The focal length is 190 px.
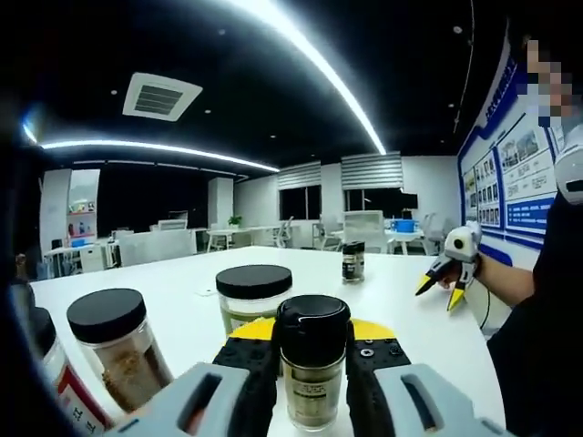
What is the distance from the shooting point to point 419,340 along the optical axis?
0.714 feet

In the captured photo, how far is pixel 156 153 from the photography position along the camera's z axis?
303.9cm

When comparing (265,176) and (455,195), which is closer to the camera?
(455,195)

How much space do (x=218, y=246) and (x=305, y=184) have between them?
113.19 inches

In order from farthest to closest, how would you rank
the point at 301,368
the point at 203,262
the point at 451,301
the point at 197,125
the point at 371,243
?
the point at 197,125 → the point at 371,243 → the point at 203,262 → the point at 451,301 → the point at 301,368

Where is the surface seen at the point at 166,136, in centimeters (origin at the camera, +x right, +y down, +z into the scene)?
(-247.1, -171.9, 237.2)

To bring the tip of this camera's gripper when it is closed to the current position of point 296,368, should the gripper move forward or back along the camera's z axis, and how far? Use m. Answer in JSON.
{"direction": "back", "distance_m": 0.038}

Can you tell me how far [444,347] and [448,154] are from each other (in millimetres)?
4731

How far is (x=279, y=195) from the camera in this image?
5717mm

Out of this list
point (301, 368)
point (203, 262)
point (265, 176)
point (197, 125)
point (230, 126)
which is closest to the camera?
point (301, 368)

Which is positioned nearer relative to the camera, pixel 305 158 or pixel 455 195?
pixel 455 195

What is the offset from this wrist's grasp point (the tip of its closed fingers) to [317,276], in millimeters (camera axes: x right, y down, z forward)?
(35, 81, 464)

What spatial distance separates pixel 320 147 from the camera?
4238 mm

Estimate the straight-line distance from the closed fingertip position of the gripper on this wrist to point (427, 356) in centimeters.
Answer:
20.1

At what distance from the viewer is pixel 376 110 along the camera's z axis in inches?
99.06

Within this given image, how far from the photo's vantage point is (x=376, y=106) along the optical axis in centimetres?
238.6

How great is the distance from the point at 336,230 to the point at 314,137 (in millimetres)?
2198

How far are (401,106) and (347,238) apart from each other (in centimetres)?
233.5

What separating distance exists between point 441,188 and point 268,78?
3.95 meters

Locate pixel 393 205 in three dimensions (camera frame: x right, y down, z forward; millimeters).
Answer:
(1970, -655, 4071)

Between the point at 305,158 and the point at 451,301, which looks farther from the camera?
the point at 305,158

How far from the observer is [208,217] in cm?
563.4

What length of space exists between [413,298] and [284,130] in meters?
3.60

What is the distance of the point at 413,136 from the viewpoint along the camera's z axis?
10.454 feet

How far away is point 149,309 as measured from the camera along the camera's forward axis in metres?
0.29

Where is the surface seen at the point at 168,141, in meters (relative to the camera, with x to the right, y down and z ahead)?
(-2.595, -1.727, 2.585)

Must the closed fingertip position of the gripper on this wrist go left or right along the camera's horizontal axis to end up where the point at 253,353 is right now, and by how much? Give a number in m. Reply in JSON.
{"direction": "left", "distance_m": 0.020}
